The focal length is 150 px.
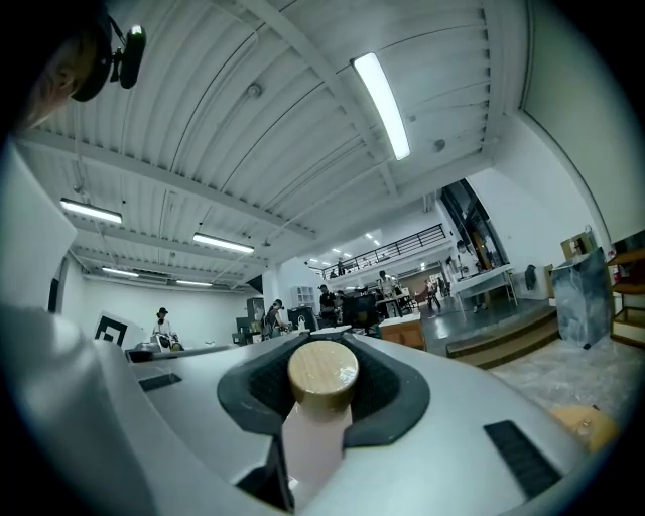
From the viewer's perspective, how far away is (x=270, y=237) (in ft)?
10.149

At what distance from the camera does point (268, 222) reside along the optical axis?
95.76 inches

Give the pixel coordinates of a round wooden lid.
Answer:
(324, 370)

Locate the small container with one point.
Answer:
(320, 403)

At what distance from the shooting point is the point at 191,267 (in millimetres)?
3794

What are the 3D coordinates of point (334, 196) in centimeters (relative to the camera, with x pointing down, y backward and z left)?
(-106.2, -244.8, -13.9)

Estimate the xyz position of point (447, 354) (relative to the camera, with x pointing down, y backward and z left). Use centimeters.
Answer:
(134.0, -157.9, -171.4)

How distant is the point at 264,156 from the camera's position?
151.0 centimetres

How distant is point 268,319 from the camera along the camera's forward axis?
289.6 cm

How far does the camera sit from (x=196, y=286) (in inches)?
167.86

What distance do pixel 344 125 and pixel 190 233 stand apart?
3221mm

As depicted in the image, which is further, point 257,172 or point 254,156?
point 257,172

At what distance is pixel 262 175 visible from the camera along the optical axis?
1.763 metres

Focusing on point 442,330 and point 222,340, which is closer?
point 442,330

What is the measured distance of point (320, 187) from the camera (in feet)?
7.251

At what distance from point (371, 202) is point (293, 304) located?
3395mm

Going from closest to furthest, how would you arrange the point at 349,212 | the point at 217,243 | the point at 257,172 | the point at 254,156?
1. the point at 254,156
2. the point at 257,172
3. the point at 217,243
4. the point at 349,212

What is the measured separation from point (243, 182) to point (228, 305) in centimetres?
471.9

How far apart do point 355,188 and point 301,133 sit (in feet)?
4.138
